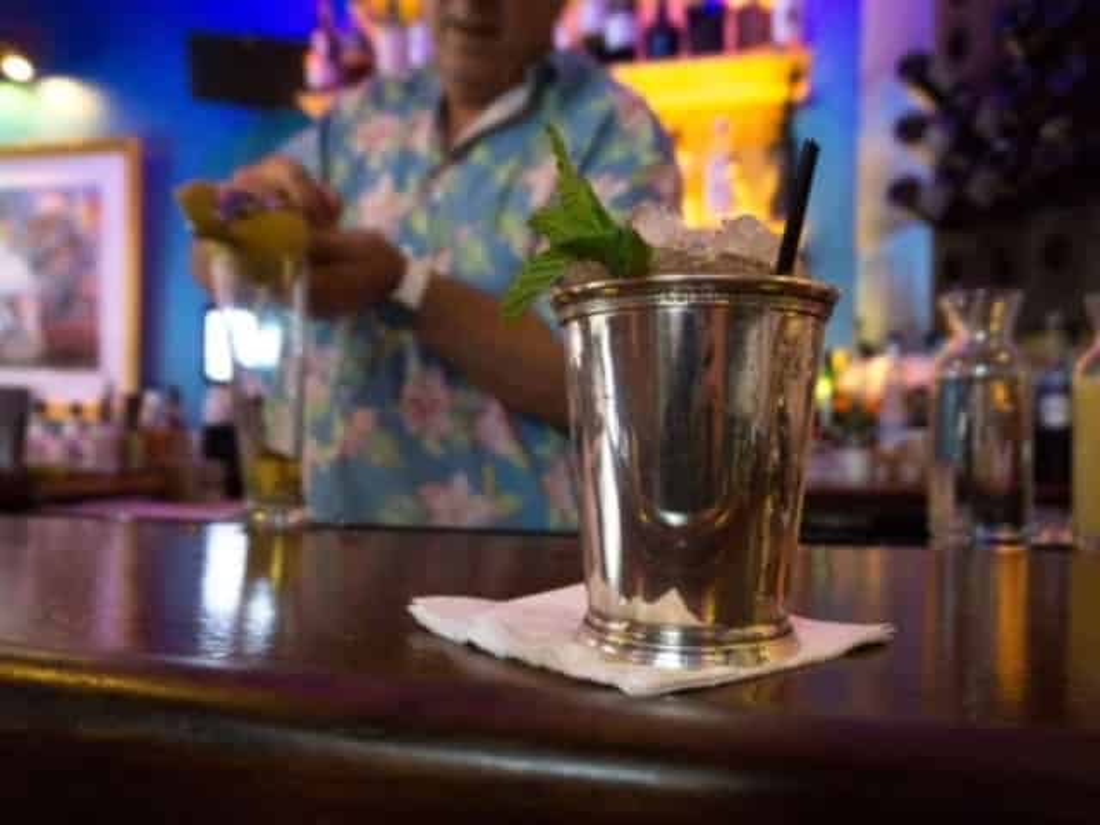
To grasp the glass of drink at (691,456), what opening width is needed, in cm? Roughly is fine.
About 7 centimetres, judging by the image.

How far does the glass carafe at (980,427) extend at its longest, in cm? Roughly is fine.
I'd put the glass carafe at (980,427) at 16 centimetres.

Ignoring perspective, which is bigger, the white napkin at (578,660) or the glass of drink at (691,456)?
The white napkin is bigger.

Is the breadth of the mint sprig at (574,238) smaller than 2 centimetres? True or false?
False

Along the viewing direction, how far away is the glass of drink at (691,456), in cm? Roughly is fine.
It's 55 centimetres away.

Between the white napkin at (578,660) and the liquor bottle at (1054,408), which is at greater depth?
The farther one is the liquor bottle.

